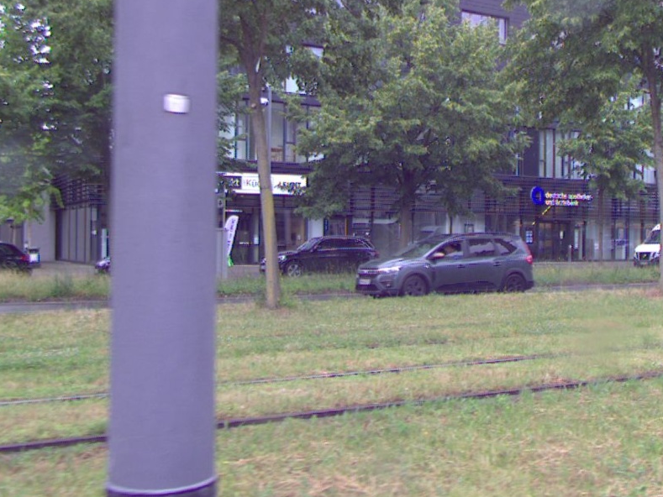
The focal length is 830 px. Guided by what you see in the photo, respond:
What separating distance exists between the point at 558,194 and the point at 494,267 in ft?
105

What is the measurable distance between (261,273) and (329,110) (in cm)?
1472

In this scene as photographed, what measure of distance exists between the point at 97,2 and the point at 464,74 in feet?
83.1

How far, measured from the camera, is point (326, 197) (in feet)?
92.0

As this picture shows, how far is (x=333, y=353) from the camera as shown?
372 inches

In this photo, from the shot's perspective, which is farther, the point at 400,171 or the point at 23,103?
the point at 400,171

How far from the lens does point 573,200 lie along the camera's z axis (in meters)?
50.9

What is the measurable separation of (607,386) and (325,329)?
17.4 ft

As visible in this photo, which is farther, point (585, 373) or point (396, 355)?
point (396, 355)

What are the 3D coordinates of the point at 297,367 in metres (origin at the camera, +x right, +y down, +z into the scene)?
(-0.32, 1.16, 8.51)

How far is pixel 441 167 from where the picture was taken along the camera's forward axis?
28777 mm

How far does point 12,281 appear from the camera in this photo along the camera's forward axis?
20540 mm

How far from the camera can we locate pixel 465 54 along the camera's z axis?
101 ft

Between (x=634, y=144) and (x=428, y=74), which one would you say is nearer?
(x=428, y=74)

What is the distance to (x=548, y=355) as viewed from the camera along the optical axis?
9.20m

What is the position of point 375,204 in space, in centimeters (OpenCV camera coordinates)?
(242, -232, 4469)

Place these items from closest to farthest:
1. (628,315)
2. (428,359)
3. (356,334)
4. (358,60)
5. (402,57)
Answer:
(428,359) < (356,334) < (628,315) < (358,60) < (402,57)

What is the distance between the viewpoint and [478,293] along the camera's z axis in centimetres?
1771

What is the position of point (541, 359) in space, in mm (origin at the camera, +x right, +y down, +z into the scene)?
(2279, 1155, 8842)

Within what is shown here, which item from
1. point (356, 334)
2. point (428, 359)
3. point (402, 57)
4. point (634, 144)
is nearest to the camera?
point (428, 359)

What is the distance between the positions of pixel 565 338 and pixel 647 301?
22.3 feet

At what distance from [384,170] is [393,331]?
1791 centimetres

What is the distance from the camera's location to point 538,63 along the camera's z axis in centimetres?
1917
